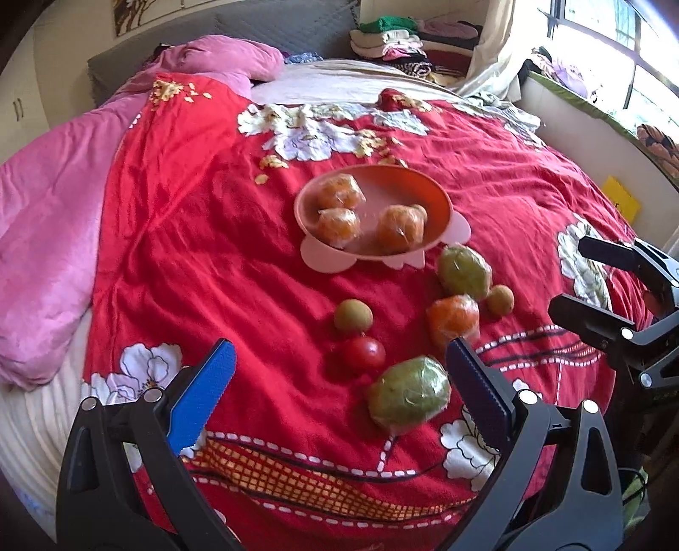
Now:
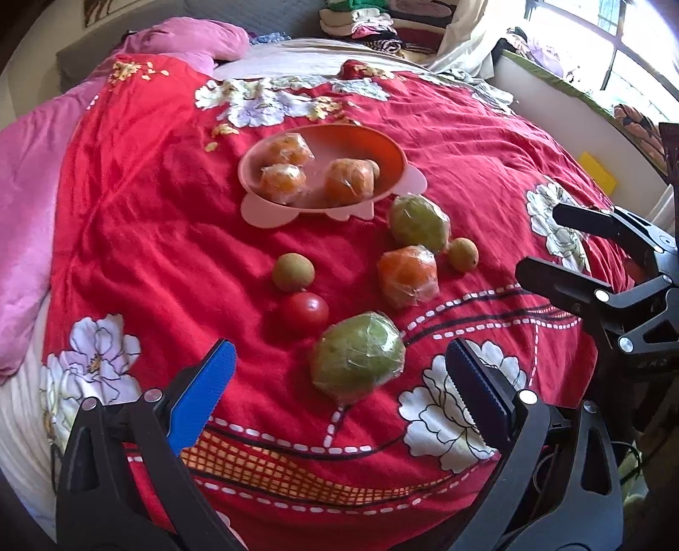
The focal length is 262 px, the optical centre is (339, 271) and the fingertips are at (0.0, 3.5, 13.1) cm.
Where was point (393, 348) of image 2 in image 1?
[442, 389]
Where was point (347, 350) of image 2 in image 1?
[405, 390]
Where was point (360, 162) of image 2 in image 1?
[412, 210]
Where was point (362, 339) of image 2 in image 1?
[418, 381]
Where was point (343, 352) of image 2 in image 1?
[402, 392]
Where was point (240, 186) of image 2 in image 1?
[298, 227]
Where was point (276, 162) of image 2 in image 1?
[332, 206]
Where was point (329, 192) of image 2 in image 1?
[383, 238]
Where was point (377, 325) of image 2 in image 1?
[430, 369]
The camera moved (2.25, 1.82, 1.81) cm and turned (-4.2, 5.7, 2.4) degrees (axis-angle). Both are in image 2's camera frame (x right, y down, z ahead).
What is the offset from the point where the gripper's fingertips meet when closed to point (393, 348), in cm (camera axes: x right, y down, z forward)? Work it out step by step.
Match in image 1: (442, 389)
Lens distortion: too large to triangulate
Depth by eye ~ 13.0 cm
Right of the camera ~ 2.8 cm
Down from the camera ~ 4.0 cm
Offset = (right, down, depth) - fingertips = (2.8, 4.0, 13.0) - (0.0, 3.5, 13.1) = (2.8, 0.5, -0.1) cm
Would closing now pinch that exact spot? maybe
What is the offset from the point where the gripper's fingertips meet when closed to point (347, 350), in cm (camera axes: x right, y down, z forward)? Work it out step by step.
Match in image 1: (405, 390)
Lens distortion: too large to triangulate
Depth by eye ~ 12.5 cm
Right of the camera = (x - centre x) * depth / focal length = (347 - 339) * 12.5 / 262 = 0.4 cm
Down from the camera = (y - centre y) * depth / focal length = (350 - 271) * 12.5 / 262 = 3.8 cm
Offset = (right, down, depth) - fingertips = (0.4, 3.8, 12.5) - (0.0, 3.5, 13.1) = (0.4, 0.3, -0.6) cm
Would closing now pinch that exact spot? yes
